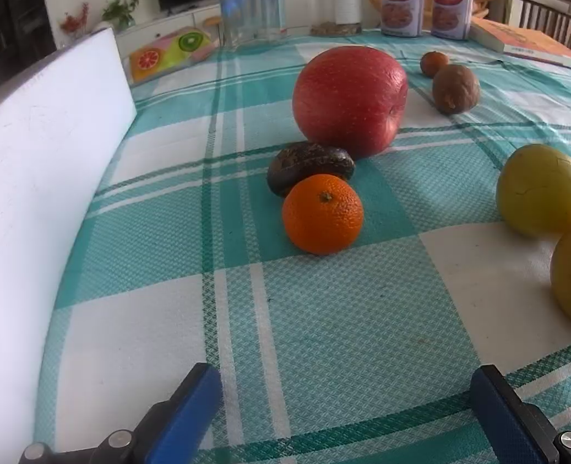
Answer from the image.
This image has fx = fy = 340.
Q: Can you tell if the spot at x=439, y=206 is closer to the camera than the spot at x=109, y=399?
A: no
Q: what is distance of the spot at x=201, y=170 to the camera
[metres]
A: 0.213 m
Q: How far off is the spot at x=349, y=317 from the spot at x=109, y=399, in metres?
A: 0.105 m
Q: I'm trying to tell which is farther from the camera, the spot at x=92, y=271 or the spot at x=299, y=44.
A: the spot at x=299, y=44
Q: The spot at x=349, y=317 — depth, in metres?
A: 0.126 m
Q: How far away from the viewer does the spot at x=387, y=184 sit, in metres?
A: 0.177 m
Q: What distance is there between the spot at x=92, y=271 and the spot at x=387, y=184, in metres?
A: 0.168 m
